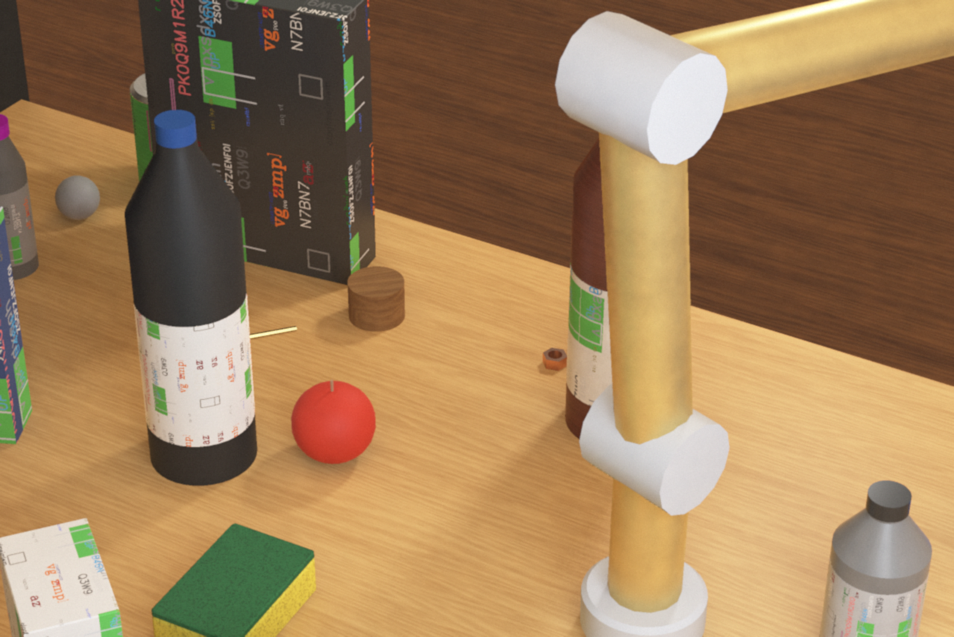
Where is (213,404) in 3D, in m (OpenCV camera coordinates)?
(-0.207, 0.068, 1.620)

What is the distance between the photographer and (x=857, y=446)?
1.708 meters

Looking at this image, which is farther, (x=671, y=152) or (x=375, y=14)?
(x=375, y=14)

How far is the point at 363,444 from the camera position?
5.456 feet

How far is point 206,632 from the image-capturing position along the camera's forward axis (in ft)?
4.803

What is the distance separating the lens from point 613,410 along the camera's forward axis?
4.659ft

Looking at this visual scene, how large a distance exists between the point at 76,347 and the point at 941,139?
2.523 metres

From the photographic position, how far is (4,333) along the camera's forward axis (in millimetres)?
1655

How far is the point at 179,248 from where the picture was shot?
1534 millimetres

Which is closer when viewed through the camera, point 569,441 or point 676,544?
point 676,544

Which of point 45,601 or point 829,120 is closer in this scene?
point 45,601

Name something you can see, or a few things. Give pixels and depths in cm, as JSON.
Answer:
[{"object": "nut", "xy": [554, 359], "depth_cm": 179.2}]

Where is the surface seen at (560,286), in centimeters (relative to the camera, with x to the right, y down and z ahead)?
(7.7, -3.0, 190.7)

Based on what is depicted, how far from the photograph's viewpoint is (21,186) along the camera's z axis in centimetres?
187.0

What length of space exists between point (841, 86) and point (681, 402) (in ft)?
9.476

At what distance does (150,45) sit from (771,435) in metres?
0.650

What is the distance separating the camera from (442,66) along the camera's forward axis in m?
4.224

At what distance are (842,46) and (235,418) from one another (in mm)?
594
